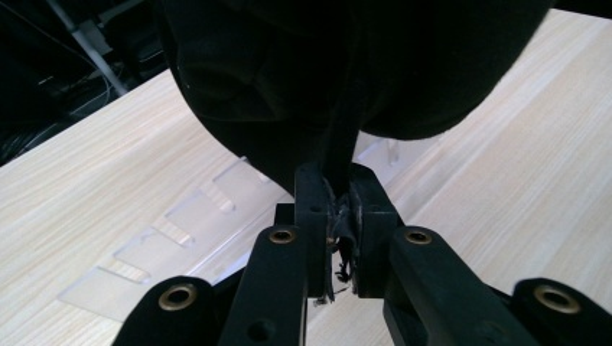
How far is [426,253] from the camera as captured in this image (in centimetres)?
6.8

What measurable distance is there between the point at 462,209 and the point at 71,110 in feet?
5.418

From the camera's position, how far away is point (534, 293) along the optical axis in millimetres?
56

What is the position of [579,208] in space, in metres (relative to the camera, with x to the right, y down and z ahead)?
(0.200, 0.026, 0.227)

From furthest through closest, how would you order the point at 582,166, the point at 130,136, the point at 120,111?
the point at 120,111, the point at 130,136, the point at 582,166

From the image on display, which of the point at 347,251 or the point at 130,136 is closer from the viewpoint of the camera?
the point at 347,251

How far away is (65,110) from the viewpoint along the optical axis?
4.412ft

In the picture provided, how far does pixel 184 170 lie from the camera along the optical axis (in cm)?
33.1

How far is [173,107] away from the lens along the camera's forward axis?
40.4 centimetres

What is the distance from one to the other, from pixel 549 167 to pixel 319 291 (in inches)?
10.19

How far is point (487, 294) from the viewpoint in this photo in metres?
0.055

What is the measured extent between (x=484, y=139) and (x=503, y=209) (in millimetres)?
73

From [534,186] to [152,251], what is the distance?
0.289 meters

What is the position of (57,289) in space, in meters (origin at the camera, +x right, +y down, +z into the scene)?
(-0.219, 0.102, 0.273)

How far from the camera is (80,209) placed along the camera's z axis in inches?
12.82

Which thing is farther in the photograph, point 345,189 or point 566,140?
point 566,140

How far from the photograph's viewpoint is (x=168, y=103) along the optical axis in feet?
1.355

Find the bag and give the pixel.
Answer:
(347, 65)
